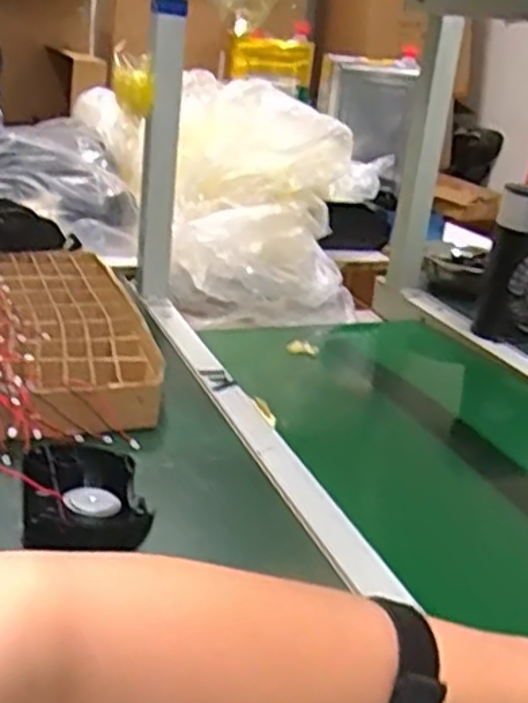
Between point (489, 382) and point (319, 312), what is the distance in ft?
1.003

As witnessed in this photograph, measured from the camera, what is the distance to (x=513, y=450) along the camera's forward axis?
1263 millimetres

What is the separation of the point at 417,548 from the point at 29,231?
800 mm

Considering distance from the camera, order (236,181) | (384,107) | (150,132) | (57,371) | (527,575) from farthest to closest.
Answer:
(384,107), (236,181), (527,575), (150,132), (57,371)

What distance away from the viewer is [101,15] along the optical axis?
2.306 m

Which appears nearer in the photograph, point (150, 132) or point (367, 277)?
point (150, 132)

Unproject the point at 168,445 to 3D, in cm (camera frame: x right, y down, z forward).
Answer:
(-9.9, 9.6, 82.8)

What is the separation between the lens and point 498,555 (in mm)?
1264

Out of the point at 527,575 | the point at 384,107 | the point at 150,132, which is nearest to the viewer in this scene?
the point at 150,132

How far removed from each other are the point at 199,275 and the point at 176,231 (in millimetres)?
79

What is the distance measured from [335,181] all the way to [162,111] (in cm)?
53.1

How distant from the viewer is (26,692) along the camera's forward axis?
269mm

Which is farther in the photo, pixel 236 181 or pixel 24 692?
pixel 236 181

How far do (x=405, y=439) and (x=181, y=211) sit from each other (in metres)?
0.526

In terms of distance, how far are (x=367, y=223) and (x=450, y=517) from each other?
62.3 cm

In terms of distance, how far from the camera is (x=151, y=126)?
1.104 meters

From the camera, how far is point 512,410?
1257 millimetres

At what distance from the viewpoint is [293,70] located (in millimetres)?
2194

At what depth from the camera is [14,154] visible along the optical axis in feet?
4.416

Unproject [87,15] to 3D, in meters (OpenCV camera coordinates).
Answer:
(-0.507, -0.964, 2.267)

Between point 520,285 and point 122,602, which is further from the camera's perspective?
point 520,285

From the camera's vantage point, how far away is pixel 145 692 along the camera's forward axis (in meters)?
0.282

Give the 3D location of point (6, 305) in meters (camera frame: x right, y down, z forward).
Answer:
(-0.318, -0.057, 0.987)
